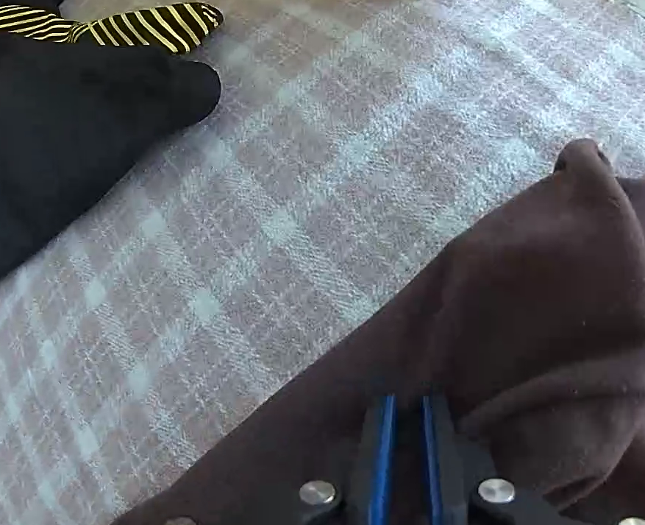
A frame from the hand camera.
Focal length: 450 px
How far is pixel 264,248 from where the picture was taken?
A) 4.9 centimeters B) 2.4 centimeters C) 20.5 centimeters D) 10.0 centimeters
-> C) 20.5 centimeters
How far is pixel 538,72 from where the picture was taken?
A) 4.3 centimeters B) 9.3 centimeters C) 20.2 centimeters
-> C) 20.2 centimeters
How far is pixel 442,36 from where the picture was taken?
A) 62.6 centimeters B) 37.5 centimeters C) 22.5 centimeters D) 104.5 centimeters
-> C) 22.5 centimeters
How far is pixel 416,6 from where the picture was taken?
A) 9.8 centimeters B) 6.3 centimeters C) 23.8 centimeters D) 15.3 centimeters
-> C) 23.8 centimeters
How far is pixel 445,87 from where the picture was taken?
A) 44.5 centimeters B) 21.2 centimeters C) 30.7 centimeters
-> B) 21.2 centimeters
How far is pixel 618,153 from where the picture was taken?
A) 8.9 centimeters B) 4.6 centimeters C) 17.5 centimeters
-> C) 17.5 centimeters
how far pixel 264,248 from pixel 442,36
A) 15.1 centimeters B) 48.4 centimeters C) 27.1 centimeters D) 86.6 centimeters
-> A) 15.1 centimeters
